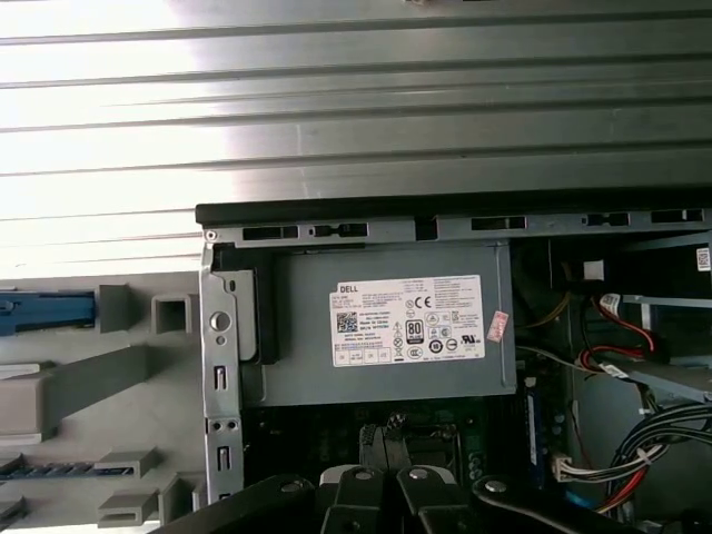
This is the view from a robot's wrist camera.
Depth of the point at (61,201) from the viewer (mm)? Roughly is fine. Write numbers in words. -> three hundred seventy-seven millimetres
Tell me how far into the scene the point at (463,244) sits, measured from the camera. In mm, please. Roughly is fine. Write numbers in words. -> two hundred twenty-three millimetres
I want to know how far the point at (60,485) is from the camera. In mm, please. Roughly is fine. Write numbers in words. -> three hundred sixty-two millimetres
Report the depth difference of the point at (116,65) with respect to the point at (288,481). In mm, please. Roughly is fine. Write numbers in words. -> two hundred seventy-seven millimetres
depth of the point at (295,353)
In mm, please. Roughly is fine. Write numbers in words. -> two hundred twenty millimetres
